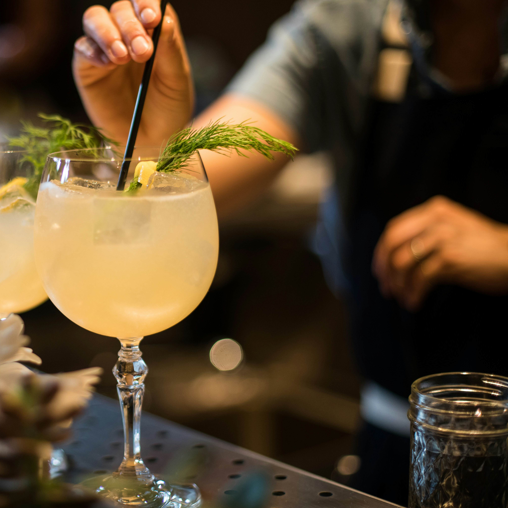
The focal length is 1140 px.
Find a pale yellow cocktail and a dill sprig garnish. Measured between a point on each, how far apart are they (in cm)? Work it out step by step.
Pale yellow cocktail: at (127, 253), depth: about 62.4 cm
Dill sprig garnish: at (219, 144), depth: about 63.9 cm
Offset in the image plane: about 8.0 cm
Depth offset = 63.9 - 62.4 = 1.5 cm
Straight-line distance = sqrt(offset in the image plane^2 + depth offset^2) = sqrt(8.0^2 + 1.5^2) = 8.1 cm
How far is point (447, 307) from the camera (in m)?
1.006
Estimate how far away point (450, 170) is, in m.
1.021
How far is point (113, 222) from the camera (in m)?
0.624
